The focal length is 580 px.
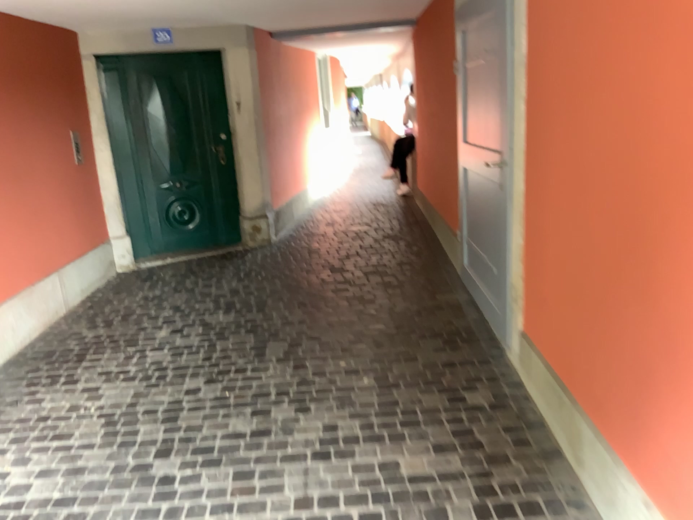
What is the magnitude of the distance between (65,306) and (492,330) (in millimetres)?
3057

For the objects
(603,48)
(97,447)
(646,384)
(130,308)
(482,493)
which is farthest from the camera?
(130,308)

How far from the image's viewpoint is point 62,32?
4.29 metres

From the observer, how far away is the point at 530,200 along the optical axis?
2.70m

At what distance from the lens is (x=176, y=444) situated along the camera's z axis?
262 cm

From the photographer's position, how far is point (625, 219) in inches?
69.1

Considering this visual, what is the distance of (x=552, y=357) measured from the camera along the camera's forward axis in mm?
2543

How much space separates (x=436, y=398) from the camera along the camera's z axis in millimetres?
2863

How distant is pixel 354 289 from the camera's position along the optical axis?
4539 millimetres

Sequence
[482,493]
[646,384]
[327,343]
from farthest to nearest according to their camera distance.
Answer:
[327,343], [482,493], [646,384]

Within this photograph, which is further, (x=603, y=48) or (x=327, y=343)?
(x=327, y=343)

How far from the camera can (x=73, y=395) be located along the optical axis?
10.4 ft

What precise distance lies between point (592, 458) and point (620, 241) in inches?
32.3

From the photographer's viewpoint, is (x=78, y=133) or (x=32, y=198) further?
(x=78, y=133)

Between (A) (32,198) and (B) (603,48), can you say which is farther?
(A) (32,198)

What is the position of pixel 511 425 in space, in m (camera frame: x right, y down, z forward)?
(0.76, 0.74, 2.59)

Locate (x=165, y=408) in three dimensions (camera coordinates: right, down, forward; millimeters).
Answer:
(-887, 752, 2936)

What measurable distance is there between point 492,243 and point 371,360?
99cm

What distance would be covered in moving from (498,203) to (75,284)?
125 inches

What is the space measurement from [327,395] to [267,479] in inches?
27.5

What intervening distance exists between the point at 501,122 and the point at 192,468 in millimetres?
2260

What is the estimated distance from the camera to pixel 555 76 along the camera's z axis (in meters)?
2.30

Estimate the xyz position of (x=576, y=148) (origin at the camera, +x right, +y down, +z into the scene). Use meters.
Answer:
(0.86, -0.41, 2.11)
